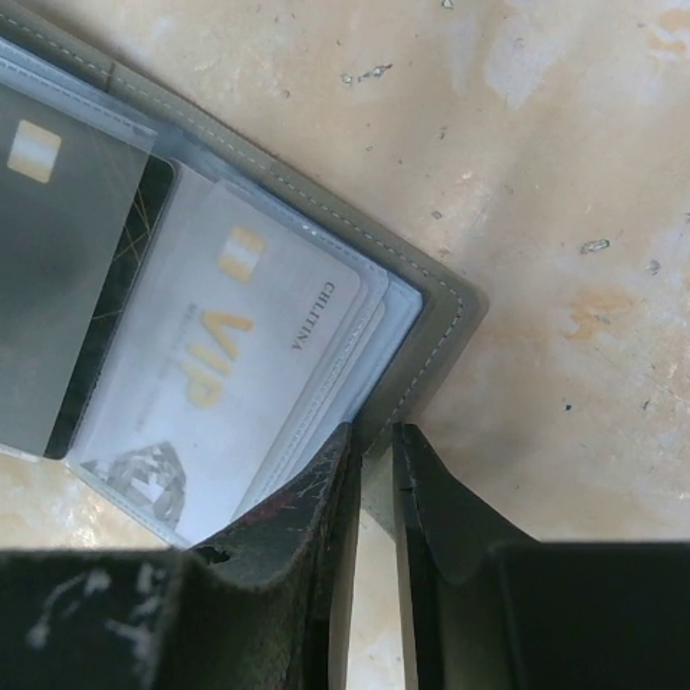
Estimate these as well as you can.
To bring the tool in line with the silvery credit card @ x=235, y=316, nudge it left.
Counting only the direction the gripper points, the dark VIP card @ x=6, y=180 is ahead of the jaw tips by 3.3 centimeters.
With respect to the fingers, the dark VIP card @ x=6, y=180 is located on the left.
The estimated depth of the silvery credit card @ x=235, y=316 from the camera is 14.5 centimeters.
